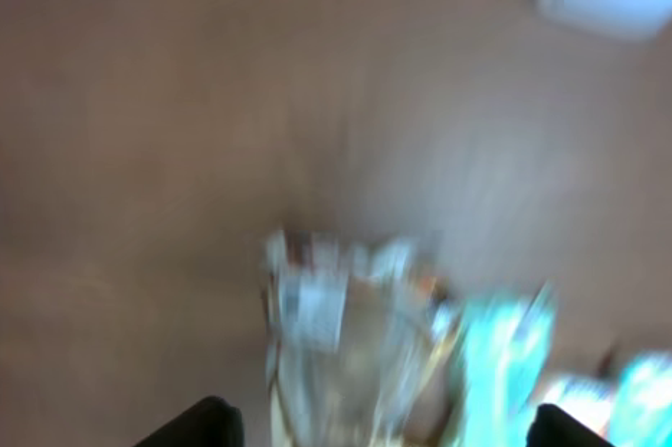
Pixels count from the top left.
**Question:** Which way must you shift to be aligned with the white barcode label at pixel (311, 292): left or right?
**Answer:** left

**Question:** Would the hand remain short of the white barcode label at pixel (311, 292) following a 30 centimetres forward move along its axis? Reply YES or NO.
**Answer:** NO

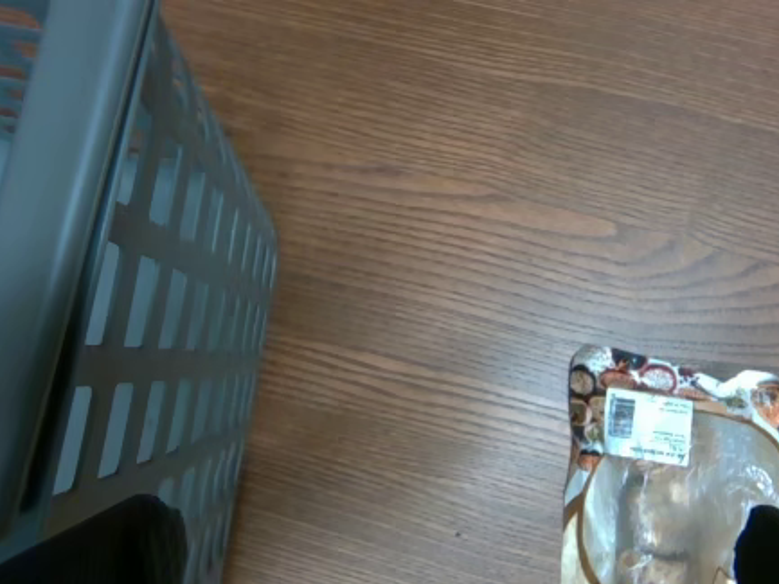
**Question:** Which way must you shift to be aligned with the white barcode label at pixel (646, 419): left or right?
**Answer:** right

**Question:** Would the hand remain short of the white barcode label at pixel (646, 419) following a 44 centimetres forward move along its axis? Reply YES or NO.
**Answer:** NO

